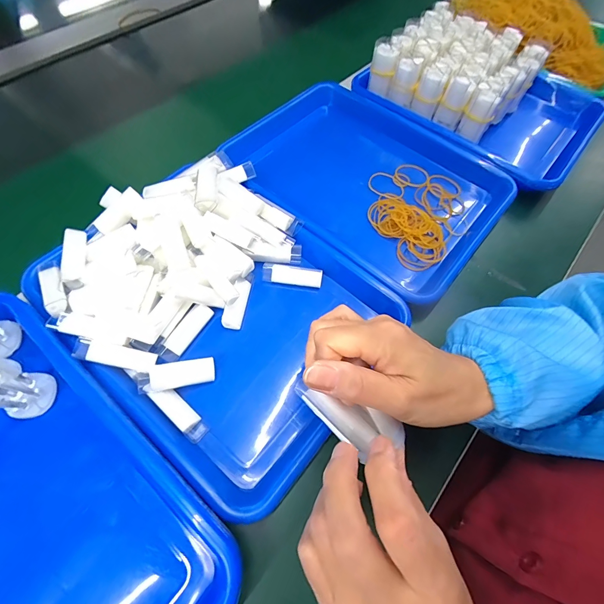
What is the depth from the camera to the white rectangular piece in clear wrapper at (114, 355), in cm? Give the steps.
Edge pixels: (74, 346), (155, 364)
Physical span parallel to the image plane ≈ 7.3 cm
Apparent span = √((155 - 74)² + (364 - 346)²) = 83 px
Focal length ≈ 330 px
Depth = focal length × physical span / apparent span = 330 × 7.3 / 83 = 29.0 cm
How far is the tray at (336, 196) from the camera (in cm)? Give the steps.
Edge pixels: (255, 123), (459, 274)
Physical span parallel to the image plane ≈ 34.1 cm
Apparent span = √((459 - 255)² + (274 - 123)²) = 254 px
Depth = focal length × physical span / apparent span = 330 × 34.1 / 254 = 44.3 cm
